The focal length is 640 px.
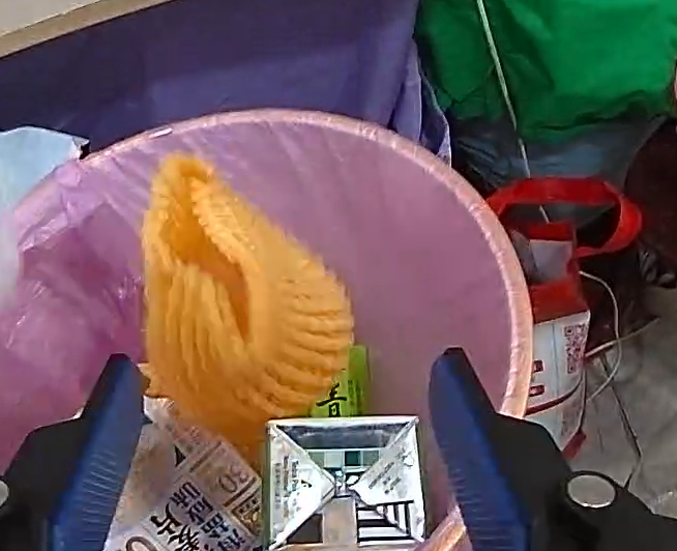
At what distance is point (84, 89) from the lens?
53.0 centimetres

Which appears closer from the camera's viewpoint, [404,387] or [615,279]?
[404,387]

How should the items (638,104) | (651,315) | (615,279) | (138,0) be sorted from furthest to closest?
(651,315), (615,279), (638,104), (138,0)

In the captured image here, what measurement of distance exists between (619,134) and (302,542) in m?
0.589

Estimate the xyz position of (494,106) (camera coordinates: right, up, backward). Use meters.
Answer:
(0.161, 0.169, -0.624)

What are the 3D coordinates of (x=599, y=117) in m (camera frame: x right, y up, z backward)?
(0.259, 0.148, -0.580)

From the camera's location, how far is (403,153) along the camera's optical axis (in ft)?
0.819

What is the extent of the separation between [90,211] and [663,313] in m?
0.985

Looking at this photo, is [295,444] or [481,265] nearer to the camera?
[295,444]

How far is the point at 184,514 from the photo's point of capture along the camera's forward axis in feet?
0.915

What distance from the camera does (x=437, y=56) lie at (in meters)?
0.591

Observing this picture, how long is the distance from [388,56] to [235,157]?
329 millimetres

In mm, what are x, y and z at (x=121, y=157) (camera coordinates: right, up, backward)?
(-102, 55, -287)

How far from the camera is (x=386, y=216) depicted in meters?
0.272

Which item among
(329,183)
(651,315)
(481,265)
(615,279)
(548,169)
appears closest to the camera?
(481,265)

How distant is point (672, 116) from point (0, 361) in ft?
2.121

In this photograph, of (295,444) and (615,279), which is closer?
(295,444)

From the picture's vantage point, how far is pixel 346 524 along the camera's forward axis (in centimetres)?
17.3

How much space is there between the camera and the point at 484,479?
90mm

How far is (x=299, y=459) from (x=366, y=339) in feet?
0.430

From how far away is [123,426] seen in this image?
0.348 ft

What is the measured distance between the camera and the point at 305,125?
0.276 meters

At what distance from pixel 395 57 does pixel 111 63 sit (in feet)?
0.860
